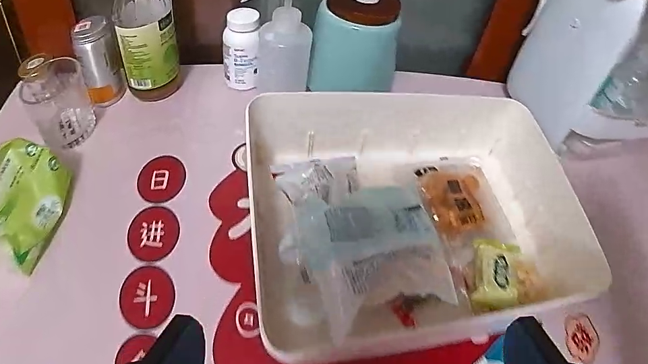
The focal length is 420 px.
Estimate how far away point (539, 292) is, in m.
0.38
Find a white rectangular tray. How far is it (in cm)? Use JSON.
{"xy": [406, 107], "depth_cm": 42.2}
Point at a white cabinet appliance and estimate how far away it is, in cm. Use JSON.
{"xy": [619, 50], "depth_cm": 35.2}
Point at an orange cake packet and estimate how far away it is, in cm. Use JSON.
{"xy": [454, 201], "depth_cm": 40.2}
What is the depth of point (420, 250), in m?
0.35
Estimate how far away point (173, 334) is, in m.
0.10
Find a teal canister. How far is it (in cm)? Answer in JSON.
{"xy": [356, 36], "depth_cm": 42.1}
